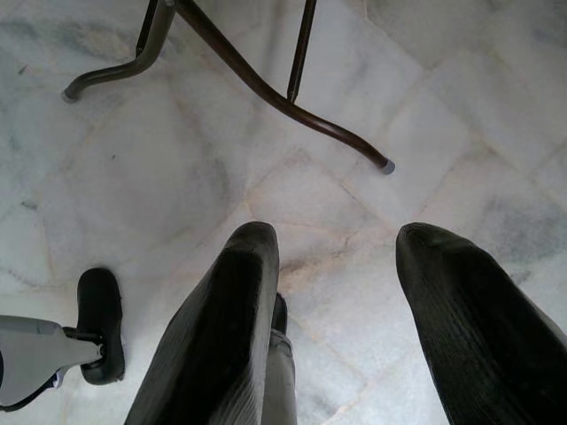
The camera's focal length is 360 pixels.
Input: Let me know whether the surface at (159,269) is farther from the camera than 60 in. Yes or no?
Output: No.
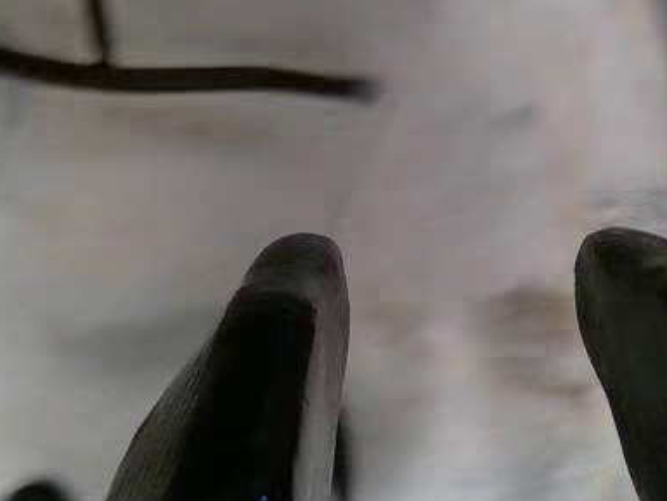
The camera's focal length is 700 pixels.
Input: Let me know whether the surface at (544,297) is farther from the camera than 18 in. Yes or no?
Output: Yes.
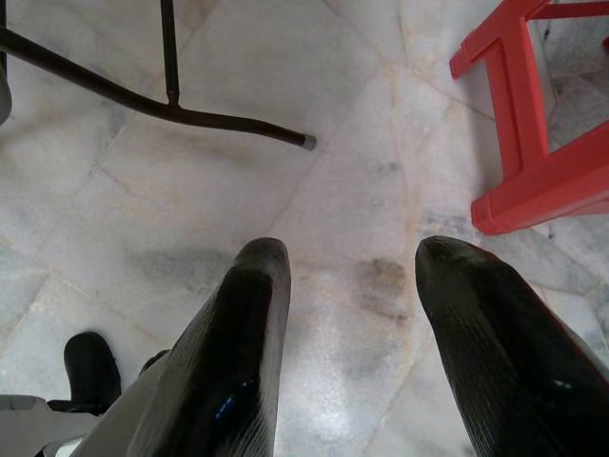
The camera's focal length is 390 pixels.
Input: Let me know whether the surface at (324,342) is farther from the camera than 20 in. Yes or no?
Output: Yes.
